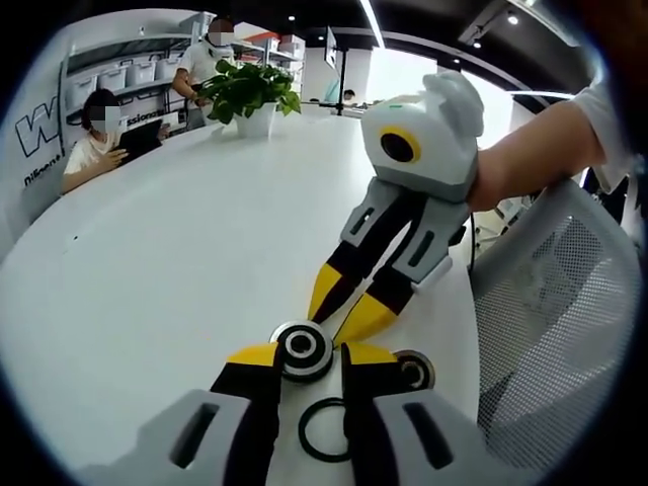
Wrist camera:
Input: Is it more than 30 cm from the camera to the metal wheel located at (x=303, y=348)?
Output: No.
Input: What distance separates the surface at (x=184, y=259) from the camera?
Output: 19.8 cm.
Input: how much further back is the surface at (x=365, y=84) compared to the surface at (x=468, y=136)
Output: 361.1 cm.
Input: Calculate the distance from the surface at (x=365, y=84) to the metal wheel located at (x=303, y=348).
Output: 524.3 cm.
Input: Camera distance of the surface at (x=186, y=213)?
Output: 26.6 cm.
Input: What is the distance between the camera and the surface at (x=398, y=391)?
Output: 6.1 cm.
